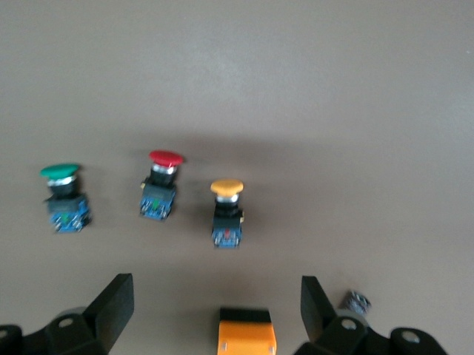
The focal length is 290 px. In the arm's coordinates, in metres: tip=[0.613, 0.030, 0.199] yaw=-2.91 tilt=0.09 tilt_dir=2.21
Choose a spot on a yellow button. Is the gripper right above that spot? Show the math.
Yellow button: at (226, 188)
Going straight down, the gripper lands at: (222, 199)
Gap right in the picture ≈ 0.004 m
Gap up in the picture ≈ 0.014 m
Picture right, in the arm's axes = (cos(yaw), sin(yaw)) = (cos(-2.91), sin(-2.91)) = (-0.973, -0.230)
Picture up, in the arm's axes = (-sin(yaw), cos(yaw)) = (0.230, -0.973)
Move = gap right · picture right + gap up · picture up = 0.004 · (-0.973, -0.230) + 0.014 · (0.230, -0.973) = (-0.001, -0.015) m
Goal = tip + move = (0.613, 0.030) + (-0.001, -0.015) = (0.612, 0.015) m
Length of the move = √((-0.001)² + (-0.015)²) = 0.015 m
Lined up (within 0.02 m)? 0.015 < 0.02, so yes
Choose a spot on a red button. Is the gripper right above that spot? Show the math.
Red button: at (168, 159)
Going straight down, the gripper lands at: (222, 199)
Gap right in the picture ≈ -0.059 m
Gap up in the picture ≈ 0.049 m
Picture right, in the arm's axes = (cos(yaw), sin(yaw)) = (cos(-2.91), sin(-2.91)) = (-0.973, -0.230)
Picture up, in the arm's axes = (-sin(yaw), cos(yaw)) = (0.230, -0.973)
Move = gap right · picture right + gap up · picture up = -0.059 · (-0.973, -0.230) + 0.049 · (0.230, -0.973) = (0.069, -0.034) m
Goal = tip + move = (0.613, 0.030) + (0.069, -0.034) = (0.682, -0.004) m
Length of the move = √(0.069² + (-0.034)²) = 0.077 m
Lined up (within 0.02 m)? 0.077 ≥ 0.02, so no
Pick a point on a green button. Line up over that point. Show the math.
Green button: at (58, 171)
Going straight down, the gripper lands at: (222, 199)
Gap right in the picture ≈ -0.185 m
Gap up in the picture ≈ 0.036 m
Picture right, in the arm's axes = (cos(yaw), sin(yaw)) = (cos(-2.91), sin(-2.91)) = (-0.973, -0.230)
Picture up, in the arm's axes = (-sin(yaw), cos(yaw)) = (0.230, -0.973)
Move = gap right · picture right + gap up · picture up = -0.185 · (-0.973, -0.230) + 0.036 · (0.230, -0.973) = (0.188, 0.008) m
Goal = tip + move = (0.613, 0.030) + (0.188, 0.008) = (0.801, 0.038) m
Length of the move = √(0.188² + 0.008²) = 0.188 m
Lined up before the move (within 0.02 m)? 0.188 ≥ 0.02, so no
